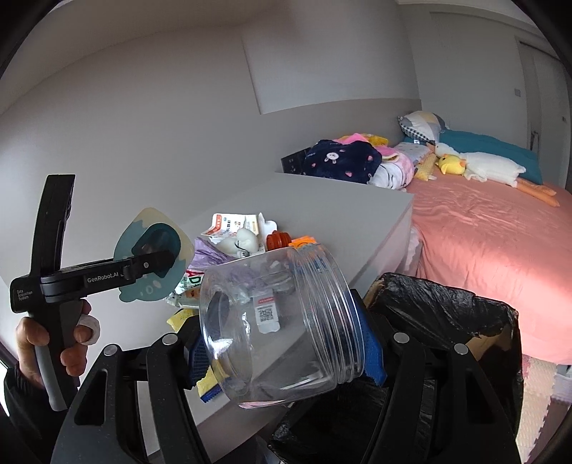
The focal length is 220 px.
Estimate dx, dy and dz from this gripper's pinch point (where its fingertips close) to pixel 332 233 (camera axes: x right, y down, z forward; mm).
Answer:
(82, -49, 262)

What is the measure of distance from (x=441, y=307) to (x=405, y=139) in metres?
1.864

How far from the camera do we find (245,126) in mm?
629

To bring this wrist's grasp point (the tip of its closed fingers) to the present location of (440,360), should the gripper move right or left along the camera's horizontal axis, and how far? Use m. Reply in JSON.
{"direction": "right", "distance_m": 0.061}

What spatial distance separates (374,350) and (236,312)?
0.062 metres

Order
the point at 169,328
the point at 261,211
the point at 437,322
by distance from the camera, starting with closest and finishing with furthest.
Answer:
the point at 169,328, the point at 437,322, the point at 261,211

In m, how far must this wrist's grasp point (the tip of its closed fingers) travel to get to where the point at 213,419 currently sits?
0.185

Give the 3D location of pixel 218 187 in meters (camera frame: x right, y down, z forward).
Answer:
(-0.208, -0.164, 0.637)

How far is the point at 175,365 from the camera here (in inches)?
2.54

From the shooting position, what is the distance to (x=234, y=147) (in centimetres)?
63.0

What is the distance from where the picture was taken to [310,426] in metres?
0.242

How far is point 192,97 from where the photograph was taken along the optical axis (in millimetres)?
477

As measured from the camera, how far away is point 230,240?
356 mm

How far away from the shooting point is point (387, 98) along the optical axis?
4.167ft

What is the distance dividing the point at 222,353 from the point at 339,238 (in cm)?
32.1

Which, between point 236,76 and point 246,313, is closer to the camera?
point 246,313

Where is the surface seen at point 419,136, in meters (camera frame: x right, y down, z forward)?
(1.111, -0.867, 1.434)

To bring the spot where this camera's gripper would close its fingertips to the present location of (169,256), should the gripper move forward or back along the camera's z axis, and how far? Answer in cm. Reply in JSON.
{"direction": "forward", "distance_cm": 6.5}

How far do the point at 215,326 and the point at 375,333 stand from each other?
0.227ft

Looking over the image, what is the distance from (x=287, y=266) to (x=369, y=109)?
1407 mm

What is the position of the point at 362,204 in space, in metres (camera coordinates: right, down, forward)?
(0.166, -0.078, 0.454)

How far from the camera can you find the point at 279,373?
8.3 centimetres

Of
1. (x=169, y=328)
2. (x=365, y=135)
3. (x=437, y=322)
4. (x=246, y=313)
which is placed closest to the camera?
(x=246, y=313)

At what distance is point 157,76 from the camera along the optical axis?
379mm

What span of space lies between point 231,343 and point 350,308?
5.5 cm

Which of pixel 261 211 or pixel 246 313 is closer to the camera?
pixel 246 313
